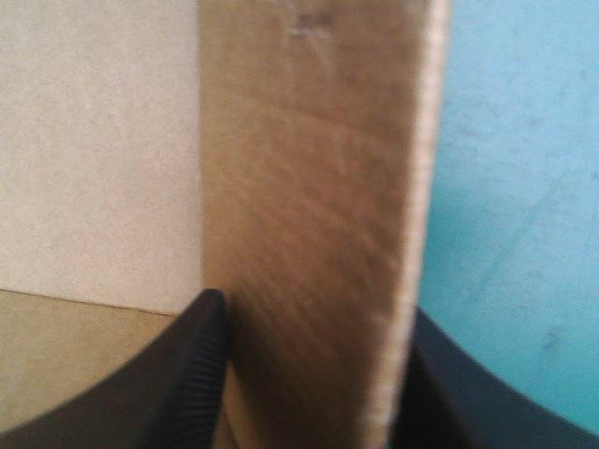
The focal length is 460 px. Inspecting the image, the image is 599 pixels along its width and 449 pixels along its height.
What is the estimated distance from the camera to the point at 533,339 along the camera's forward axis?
165mm

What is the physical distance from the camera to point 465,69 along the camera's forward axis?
15.0 centimetres

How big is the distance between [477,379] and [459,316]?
9.3cm

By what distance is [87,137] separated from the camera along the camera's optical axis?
16.3 centimetres

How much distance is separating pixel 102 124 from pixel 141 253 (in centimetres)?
4.8

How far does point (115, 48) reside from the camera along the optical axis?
15.5cm

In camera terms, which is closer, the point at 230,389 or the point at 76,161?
the point at 230,389

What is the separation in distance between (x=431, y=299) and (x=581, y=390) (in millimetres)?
62

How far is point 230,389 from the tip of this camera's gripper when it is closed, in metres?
0.031

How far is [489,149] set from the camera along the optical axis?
154mm

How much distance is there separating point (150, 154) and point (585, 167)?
0.144 m

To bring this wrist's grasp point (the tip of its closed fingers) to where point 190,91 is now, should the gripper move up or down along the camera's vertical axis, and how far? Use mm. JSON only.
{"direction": "up", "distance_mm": 69}

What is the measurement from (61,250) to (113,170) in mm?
38

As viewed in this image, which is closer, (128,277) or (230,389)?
(230,389)

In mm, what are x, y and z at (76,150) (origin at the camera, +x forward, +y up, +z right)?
(164, 19, -78)

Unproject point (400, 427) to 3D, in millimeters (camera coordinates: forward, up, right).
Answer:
(99, -48, 22)

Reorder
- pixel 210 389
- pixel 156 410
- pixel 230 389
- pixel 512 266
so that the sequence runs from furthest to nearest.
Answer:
pixel 512 266
pixel 230 389
pixel 210 389
pixel 156 410

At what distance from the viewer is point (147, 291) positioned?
0.172 meters

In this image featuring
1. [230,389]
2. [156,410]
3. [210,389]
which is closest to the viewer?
[156,410]

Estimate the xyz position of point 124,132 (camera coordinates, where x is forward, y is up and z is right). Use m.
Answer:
(0.160, 0.024, -0.060)

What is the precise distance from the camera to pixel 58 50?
15.8 cm

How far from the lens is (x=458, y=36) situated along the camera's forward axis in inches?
5.84

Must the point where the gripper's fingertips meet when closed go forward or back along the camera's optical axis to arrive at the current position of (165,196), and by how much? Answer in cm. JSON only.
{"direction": "forward", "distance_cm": 4.1}

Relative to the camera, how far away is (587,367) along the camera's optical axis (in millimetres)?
164

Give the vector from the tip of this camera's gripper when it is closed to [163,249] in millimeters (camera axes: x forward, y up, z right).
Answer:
(45, 15, -50)

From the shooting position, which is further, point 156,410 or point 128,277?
point 128,277

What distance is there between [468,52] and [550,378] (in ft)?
0.388
